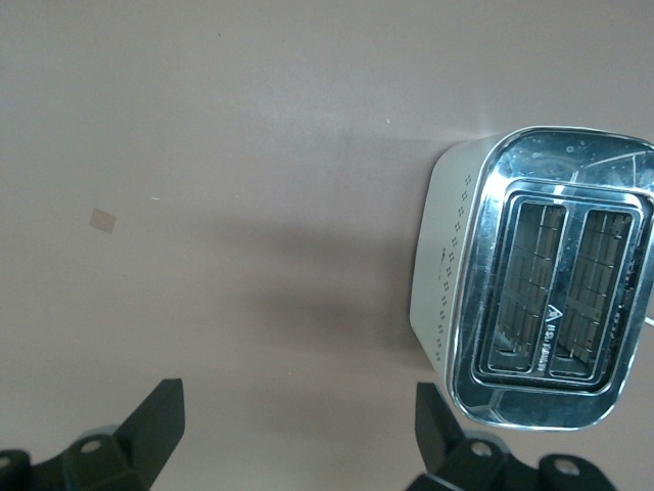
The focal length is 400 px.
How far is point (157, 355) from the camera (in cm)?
51.7
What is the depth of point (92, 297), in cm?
50.2
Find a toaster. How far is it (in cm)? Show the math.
Location: (532, 286)
Opposite edges: (517, 428), (549, 127)
Size in the image = sqrt((549 - 517)^2 + (428 - 127)^2) = 303 px
True size ≈ 24.6 cm
Distance = focal length * true size / size in the image = 400 * 24.6 / 303 = 32.5 cm
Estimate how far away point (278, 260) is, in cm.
49.4
